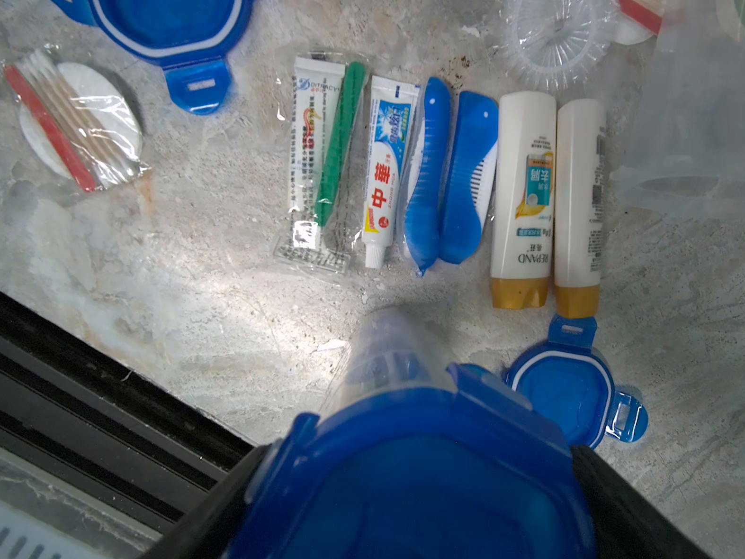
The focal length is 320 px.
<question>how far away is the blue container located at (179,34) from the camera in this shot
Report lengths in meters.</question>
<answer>Roughly 0.178 m from the viewpoint.</answer>
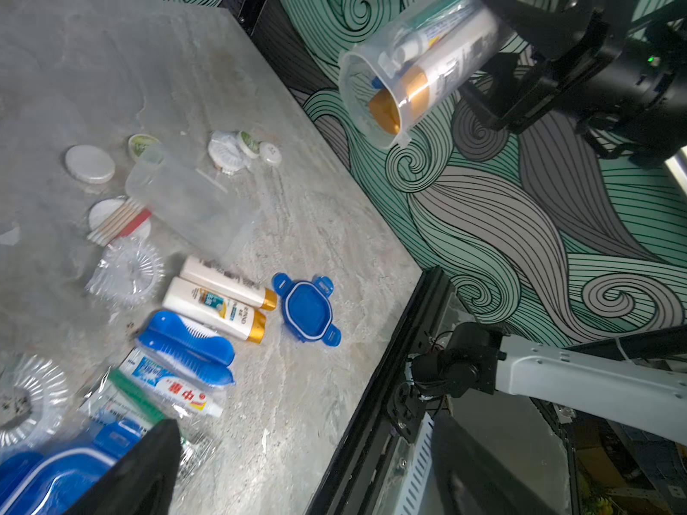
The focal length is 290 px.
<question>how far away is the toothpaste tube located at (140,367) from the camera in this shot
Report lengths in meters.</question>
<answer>Roughly 0.285 m from the viewpoint.</answer>
